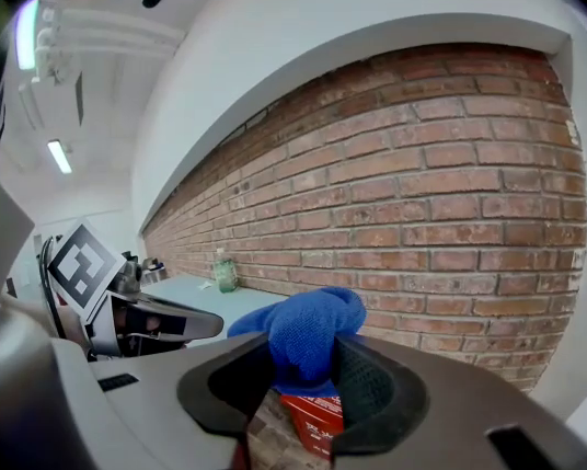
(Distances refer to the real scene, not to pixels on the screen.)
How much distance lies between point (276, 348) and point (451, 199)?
0.431 metres

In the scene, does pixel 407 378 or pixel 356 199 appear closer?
pixel 407 378

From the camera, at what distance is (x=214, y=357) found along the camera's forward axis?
6.1 cm

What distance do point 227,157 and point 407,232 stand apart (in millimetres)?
771

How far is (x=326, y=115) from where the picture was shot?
0.422m

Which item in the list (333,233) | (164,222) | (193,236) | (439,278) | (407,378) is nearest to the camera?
(407,378)

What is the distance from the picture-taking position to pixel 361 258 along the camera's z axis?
42.0 centimetres

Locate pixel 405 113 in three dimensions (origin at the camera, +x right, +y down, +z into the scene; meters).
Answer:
(0.261, -0.298, 0.304)

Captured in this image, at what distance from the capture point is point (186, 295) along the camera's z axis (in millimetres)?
769

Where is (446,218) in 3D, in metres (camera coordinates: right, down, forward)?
(0.337, -0.044, 0.288)

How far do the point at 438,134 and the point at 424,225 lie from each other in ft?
0.706

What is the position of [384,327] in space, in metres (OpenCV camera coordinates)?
(0.262, 0.261, 0.394)

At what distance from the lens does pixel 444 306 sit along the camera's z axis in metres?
0.297

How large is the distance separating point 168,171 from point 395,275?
1.271 metres

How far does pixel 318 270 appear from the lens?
0.509m

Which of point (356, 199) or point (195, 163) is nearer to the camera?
point (356, 199)

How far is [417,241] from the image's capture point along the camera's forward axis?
1.089ft

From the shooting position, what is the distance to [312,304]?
93mm

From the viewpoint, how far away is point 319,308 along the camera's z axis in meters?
0.091

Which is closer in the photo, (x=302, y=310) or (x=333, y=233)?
(x=302, y=310)

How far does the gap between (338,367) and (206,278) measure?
1155 millimetres

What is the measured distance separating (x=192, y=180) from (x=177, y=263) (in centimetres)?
91.2

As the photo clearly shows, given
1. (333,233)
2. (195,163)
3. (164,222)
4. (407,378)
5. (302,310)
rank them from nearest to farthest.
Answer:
(407,378) → (302,310) → (333,233) → (195,163) → (164,222)
